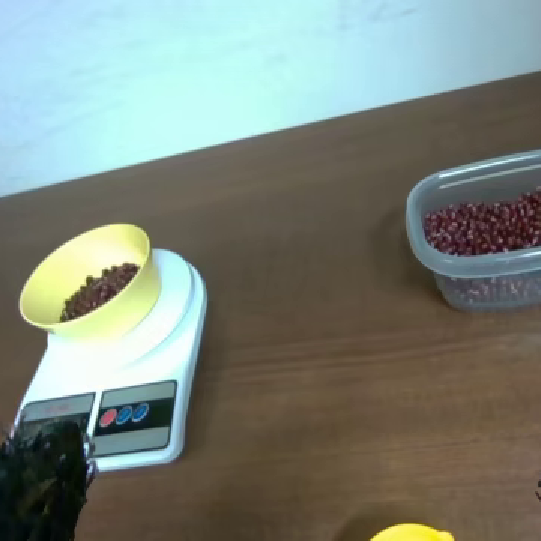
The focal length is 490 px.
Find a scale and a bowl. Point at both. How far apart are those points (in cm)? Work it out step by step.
Scale: pixel (110, 383), depth ~ 40.4 cm
Bowl: pixel (113, 245), depth ~ 46.8 cm
Difference in the image plane ~ 12.1 cm
Depth difference = 46.8 - 40.4 = 6.4 cm
Total distance = sqrt(difference in the image plane**2 + depth difference**2) = sqrt(12.1**2 + 6.4**2) = 13.7 cm
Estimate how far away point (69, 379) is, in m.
0.416
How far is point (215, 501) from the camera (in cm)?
33.5
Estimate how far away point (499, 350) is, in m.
0.364
